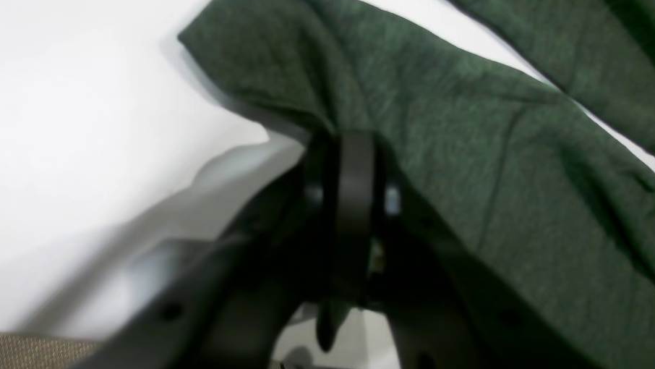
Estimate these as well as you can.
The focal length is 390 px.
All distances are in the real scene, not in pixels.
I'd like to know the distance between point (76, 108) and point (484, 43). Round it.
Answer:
15 centimetres.
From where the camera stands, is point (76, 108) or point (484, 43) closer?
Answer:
Point (76, 108).
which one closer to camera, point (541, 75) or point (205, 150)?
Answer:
Point (205, 150).
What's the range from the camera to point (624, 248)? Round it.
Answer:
20 centimetres.
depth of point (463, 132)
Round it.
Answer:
16 centimetres.
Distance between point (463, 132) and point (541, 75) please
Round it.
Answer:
6 centimetres.
